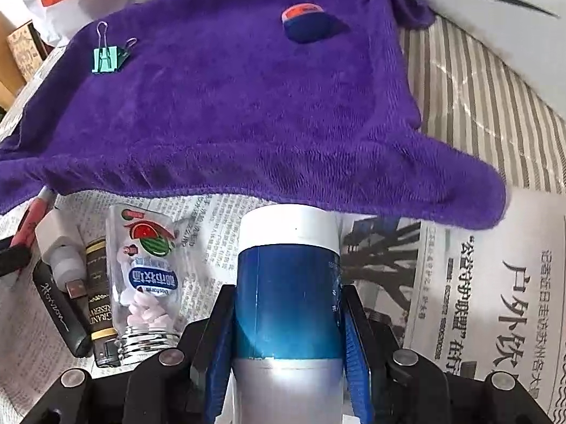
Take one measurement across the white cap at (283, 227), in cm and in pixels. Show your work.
Physical size ≈ 3.2 cm
Opposite edges: (240, 227), (338, 229)
Apparent size = √((338 - 240)² + (229 - 227)²) = 98 px
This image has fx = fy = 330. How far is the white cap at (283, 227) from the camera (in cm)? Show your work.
Distance from the camera = focal length × physical size / apparent size = 330 × 3.2 / 98 = 10.8 cm
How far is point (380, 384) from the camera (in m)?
0.067
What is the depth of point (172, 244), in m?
0.166
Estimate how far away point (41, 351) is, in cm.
15.8
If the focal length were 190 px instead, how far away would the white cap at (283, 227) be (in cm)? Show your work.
Distance from the camera = focal length × physical size / apparent size = 190 × 3.2 / 98 = 6.2 cm
